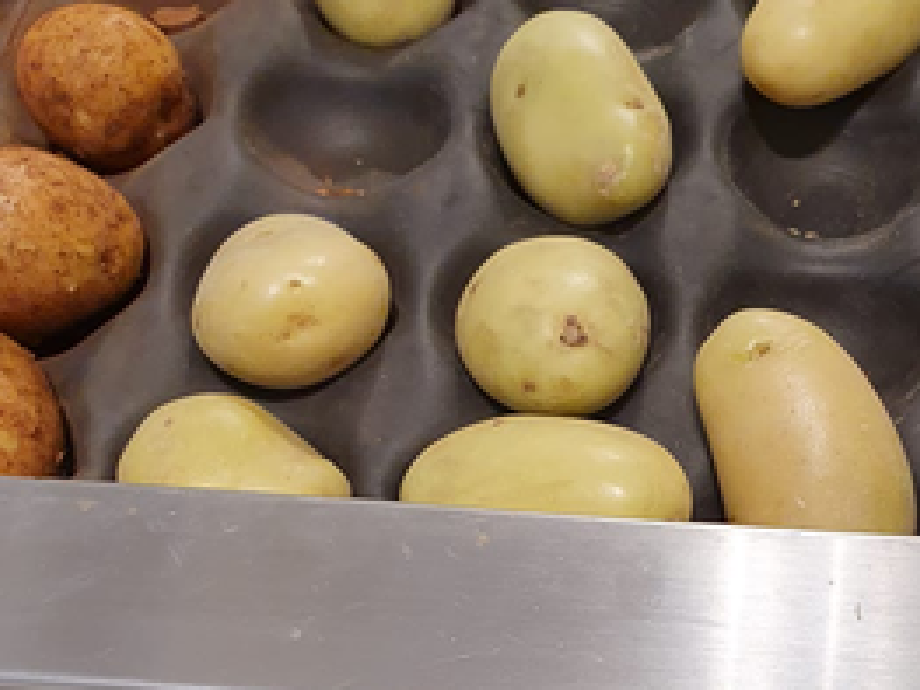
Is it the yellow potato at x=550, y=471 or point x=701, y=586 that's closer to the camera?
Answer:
point x=701, y=586
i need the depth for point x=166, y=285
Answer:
849 millimetres
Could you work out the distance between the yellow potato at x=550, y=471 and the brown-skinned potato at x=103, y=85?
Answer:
256 millimetres
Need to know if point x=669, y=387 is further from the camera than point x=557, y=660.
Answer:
yes
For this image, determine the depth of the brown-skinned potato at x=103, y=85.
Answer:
851 millimetres
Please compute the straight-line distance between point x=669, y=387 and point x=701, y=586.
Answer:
240 millimetres
